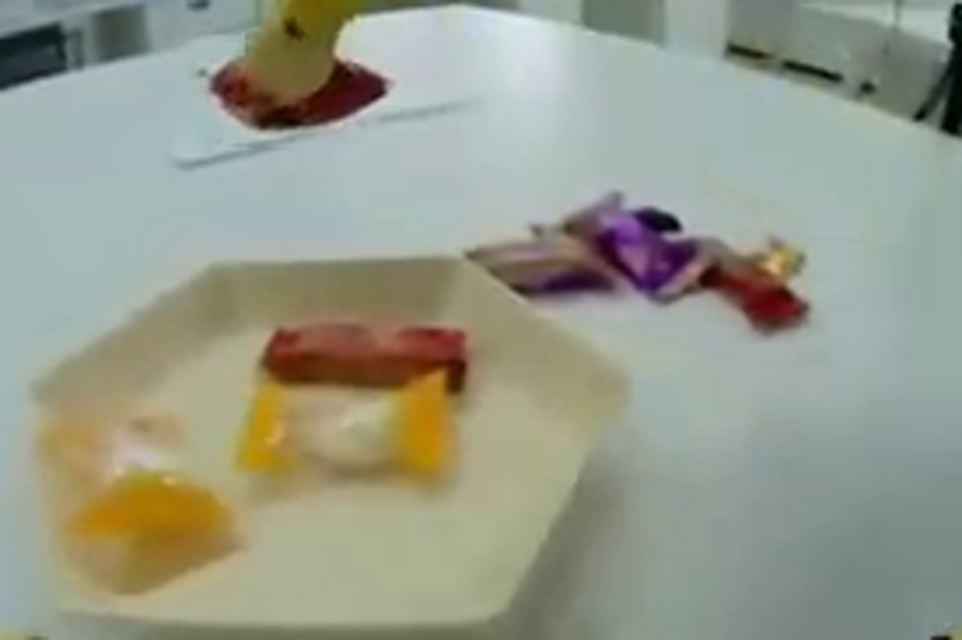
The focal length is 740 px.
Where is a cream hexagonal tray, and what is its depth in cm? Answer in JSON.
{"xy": [362, 561], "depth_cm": 21.8}
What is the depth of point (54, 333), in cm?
33.3
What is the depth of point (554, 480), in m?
0.253
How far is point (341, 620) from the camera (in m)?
0.181
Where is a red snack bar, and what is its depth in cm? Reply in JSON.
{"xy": [344, 351], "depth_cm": 29.6}
